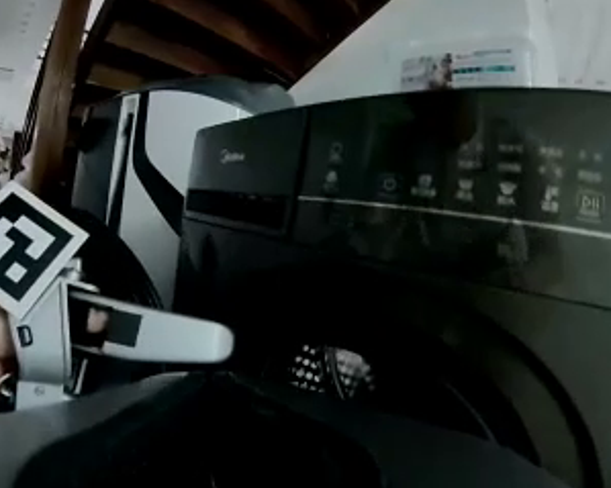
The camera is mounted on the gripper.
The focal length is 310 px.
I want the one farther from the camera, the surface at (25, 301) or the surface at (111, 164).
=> It's the surface at (111, 164).
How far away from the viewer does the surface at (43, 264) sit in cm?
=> I'd say 11.9 centimetres.
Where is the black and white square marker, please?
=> On the gripper at the left
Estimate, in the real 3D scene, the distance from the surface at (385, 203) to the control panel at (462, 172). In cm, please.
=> Straight line: 5.7 centimetres.
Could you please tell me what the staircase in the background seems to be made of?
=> Dark brown wood
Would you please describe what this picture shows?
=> A gripper with a black and white marker is in front of a dark Midea washing machine, with a wooden staircase in the background.
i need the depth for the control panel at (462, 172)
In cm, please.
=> Depth: 20.0 centimetres.
